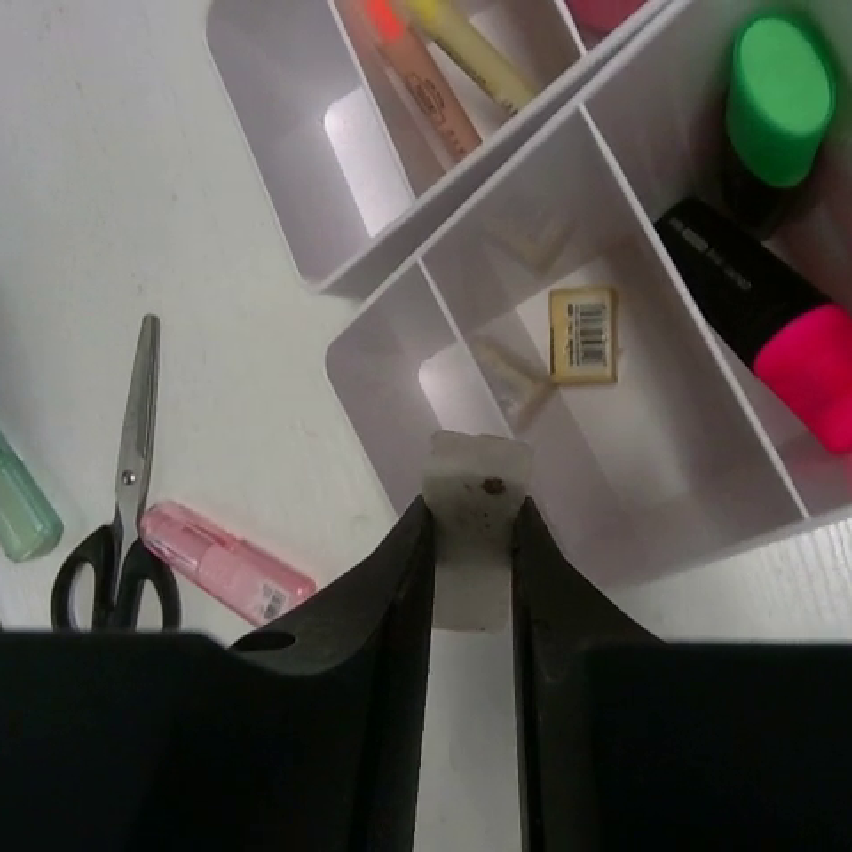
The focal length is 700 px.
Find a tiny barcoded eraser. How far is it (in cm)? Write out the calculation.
Location: (583, 332)
Edges: (583, 286), (583, 386)
Span in pixels = 386 − 286 = 100 px
Actual span ≈ 3.4 cm
Depth = focal length × actual span ÷ span in pixels = 700 × 3.4 ÷ 100 = 23.8 cm
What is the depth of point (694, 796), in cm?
2.9
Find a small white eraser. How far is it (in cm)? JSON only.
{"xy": [469, 471], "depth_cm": 12.7}
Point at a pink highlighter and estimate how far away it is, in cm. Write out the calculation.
Location: (817, 362)
Edges: (740, 359), (814, 285)
Span in pixels = √((814 − 740)² + (359 − 285)²) = 105 px
Actual span ≈ 2.7 cm
Depth = focal length × actual span ÷ span in pixels = 700 × 2.7 ÷ 105 = 18.0 cm
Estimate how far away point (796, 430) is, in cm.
21.3
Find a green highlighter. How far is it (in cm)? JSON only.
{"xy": [780, 80], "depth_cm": 13.3}
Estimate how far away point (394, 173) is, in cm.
26.7
